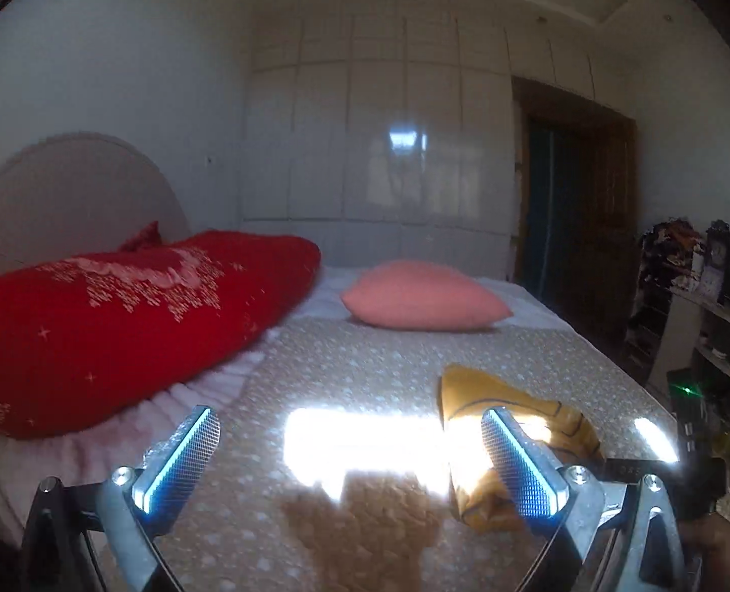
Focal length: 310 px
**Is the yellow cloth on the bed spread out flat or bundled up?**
Bundled up

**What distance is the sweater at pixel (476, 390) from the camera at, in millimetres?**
406 mm.

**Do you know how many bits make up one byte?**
Eight

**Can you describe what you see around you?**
I'm looking across a bed with a patterned cover, where a yellow cloth item lies near my gripper and a pink cushion sits farther back. A long red pillow with a pale pattern is on the left, by the headboard. Beyond the bed are a pale wall, a dark doorway and some cluttered shelves on the right.

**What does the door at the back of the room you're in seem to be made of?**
Wood

